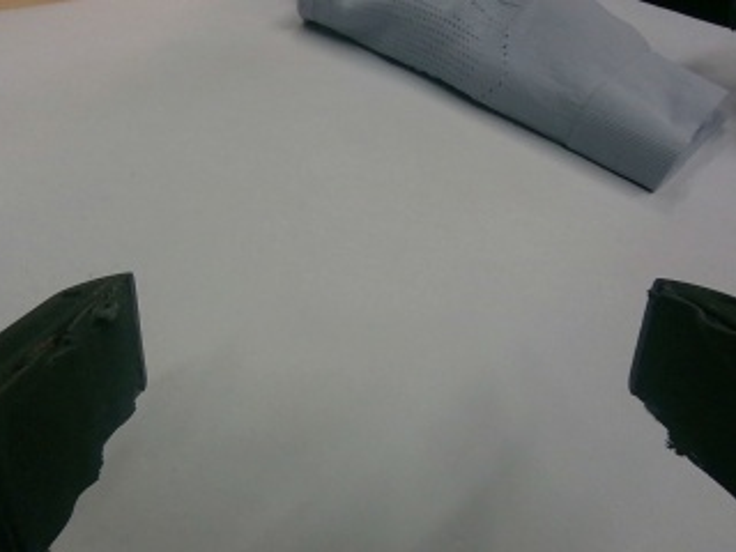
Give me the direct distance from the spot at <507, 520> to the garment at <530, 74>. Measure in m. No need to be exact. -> 0.25 meters
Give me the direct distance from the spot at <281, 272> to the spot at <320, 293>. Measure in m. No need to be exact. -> 0.02 meters
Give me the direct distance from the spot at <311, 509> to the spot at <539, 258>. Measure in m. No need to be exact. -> 0.14 meters
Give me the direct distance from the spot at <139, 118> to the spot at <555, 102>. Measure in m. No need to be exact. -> 0.23 meters
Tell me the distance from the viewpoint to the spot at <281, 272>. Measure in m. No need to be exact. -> 0.19 meters
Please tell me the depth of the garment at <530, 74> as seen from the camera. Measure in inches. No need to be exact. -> 12 inches
